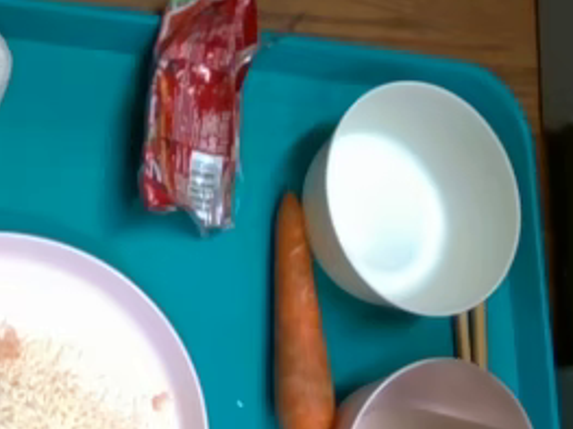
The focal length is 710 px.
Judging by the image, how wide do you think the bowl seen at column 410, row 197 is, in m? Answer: 0.114 meters
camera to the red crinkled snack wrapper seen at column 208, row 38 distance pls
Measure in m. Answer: 0.348 meters
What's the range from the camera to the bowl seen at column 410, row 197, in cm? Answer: 39.3 centimeters
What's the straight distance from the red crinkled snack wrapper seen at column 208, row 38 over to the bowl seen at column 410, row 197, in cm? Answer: 14.1 centimeters
